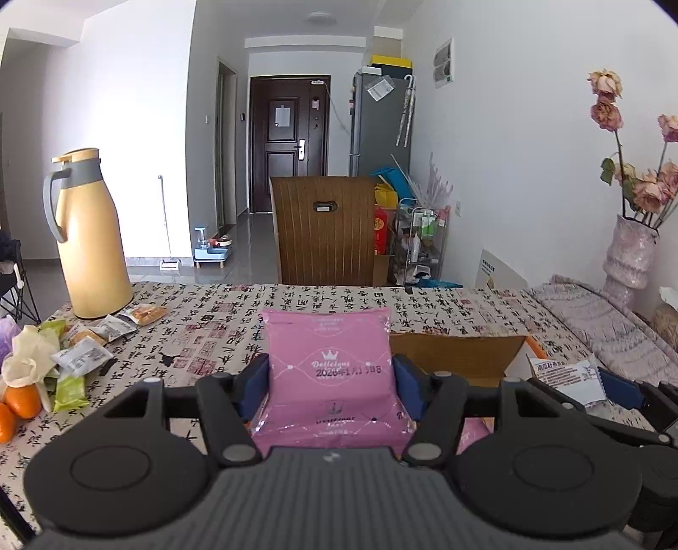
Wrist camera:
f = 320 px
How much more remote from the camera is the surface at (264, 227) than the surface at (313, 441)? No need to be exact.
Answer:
approximately 3.7 meters
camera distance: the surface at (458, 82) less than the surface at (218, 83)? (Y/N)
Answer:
Y
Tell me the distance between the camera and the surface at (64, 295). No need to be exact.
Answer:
approximately 1.9 meters
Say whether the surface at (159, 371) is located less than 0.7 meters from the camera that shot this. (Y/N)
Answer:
Y
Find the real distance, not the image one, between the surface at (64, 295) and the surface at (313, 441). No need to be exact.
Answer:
approximately 2.9 meters
